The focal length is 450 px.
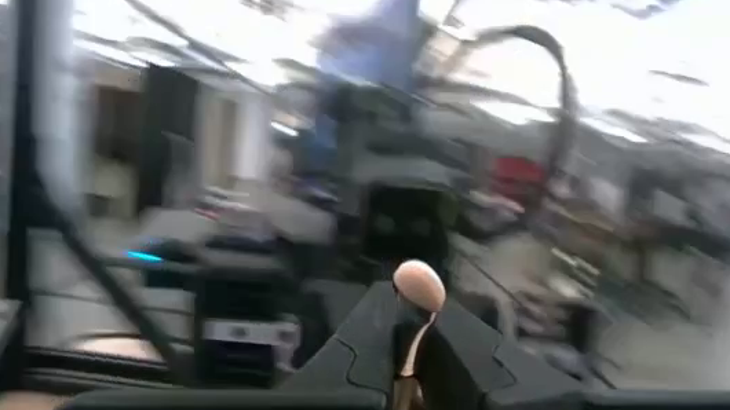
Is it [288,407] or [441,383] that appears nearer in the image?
[288,407]

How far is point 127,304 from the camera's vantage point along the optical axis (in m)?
0.488

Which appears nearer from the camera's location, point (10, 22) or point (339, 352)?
point (339, 352)

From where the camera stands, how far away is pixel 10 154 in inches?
18.27

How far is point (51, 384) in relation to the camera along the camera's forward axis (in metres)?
0.495

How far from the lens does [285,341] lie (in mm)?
217

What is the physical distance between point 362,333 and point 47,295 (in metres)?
0.564

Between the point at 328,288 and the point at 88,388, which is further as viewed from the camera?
the point at 88,388

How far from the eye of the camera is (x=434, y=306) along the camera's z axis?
0.290 feet

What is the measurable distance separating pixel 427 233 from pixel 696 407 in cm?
19.3

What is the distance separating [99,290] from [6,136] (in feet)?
0.624

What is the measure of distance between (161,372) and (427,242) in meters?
0.466

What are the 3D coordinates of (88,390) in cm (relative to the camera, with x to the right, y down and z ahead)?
(-31.9, 21.4, 49.9)

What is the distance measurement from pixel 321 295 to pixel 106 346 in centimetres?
51.5

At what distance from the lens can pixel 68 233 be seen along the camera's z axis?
0.477m

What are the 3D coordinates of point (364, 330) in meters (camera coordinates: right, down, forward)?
(0.000, 0.022, 0.076)

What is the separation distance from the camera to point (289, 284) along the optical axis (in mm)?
223

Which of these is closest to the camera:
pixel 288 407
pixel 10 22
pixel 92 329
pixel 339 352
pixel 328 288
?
pixel 288 407

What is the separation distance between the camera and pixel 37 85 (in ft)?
1.516

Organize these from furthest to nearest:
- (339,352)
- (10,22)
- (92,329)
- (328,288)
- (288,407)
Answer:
(92,329)
(10,22)
(328,288)
(339,352)
(288,407)

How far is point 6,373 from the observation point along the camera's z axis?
0.481 metres

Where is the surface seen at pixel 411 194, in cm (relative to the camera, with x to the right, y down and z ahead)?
(2.3, -0.5, 22.6)
